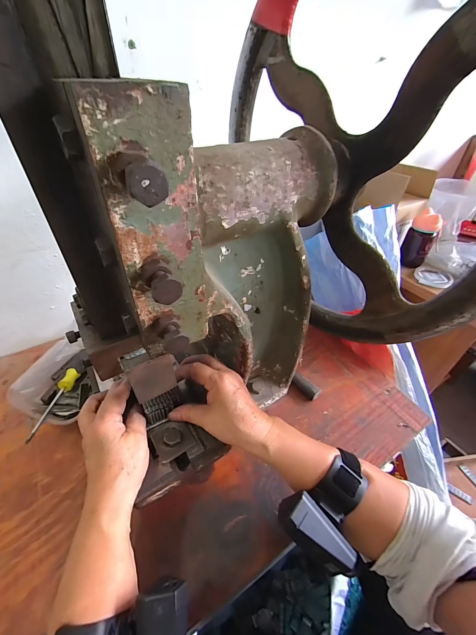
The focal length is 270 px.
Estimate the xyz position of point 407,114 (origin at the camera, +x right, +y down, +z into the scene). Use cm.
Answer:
(14.4, -17.2, 23.3)

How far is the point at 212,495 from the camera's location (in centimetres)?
35.3

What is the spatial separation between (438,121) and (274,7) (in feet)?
3.520

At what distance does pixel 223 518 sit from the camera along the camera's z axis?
0.335 m

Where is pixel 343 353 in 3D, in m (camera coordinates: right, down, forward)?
(0.203, 0.069, 0.527)

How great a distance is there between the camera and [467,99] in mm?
946

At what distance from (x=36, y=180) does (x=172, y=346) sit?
0.409 ft

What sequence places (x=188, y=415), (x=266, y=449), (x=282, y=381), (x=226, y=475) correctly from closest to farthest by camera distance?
1. (x=266, y=449)
2. (x=188, y=415)
3. (x=226, y=475)
4. (x=282, y=381)

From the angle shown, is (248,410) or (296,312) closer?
(248,410)

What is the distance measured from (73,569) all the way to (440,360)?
35.43 inches

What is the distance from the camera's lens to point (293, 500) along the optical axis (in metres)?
0.254

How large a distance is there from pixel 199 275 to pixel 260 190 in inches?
4.05

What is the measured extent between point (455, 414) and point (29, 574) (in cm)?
158.3

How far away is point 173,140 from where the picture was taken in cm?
13.4

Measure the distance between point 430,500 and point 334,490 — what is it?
0.308 ft

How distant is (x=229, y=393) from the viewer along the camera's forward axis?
28.5 cm

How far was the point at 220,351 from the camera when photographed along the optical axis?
0.376 m

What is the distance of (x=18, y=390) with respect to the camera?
422 millimetres

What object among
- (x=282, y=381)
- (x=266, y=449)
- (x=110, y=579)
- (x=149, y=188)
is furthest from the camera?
(x=282, y=381)

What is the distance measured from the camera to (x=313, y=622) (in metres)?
0.650

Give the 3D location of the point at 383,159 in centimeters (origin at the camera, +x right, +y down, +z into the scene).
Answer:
(14.0, -15.2, 26.3)

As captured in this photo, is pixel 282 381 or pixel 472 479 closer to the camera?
pixel 282 381

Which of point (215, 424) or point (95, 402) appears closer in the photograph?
point (215, 424)
